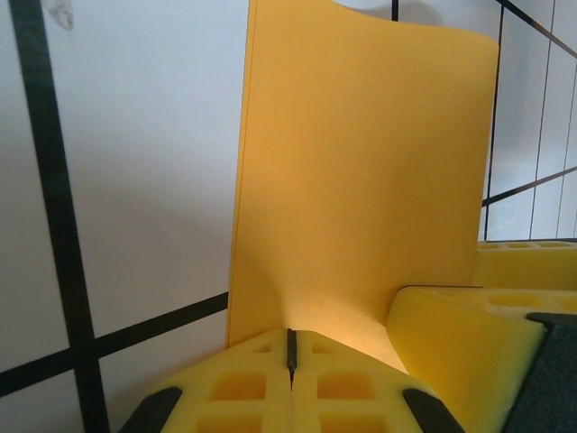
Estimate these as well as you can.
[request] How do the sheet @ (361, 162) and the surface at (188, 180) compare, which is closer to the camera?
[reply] That's the surface at (188, 180).
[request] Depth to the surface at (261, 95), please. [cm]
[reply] 8.1 centimetres or so.
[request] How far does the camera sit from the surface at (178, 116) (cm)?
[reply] Approximately 6.9 centimetres.
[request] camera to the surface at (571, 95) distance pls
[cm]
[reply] 30.6 centimetres.
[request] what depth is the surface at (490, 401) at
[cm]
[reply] 7.0 centimetres from the camera.
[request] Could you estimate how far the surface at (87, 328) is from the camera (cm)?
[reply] 6.2 centimetres from the camera.
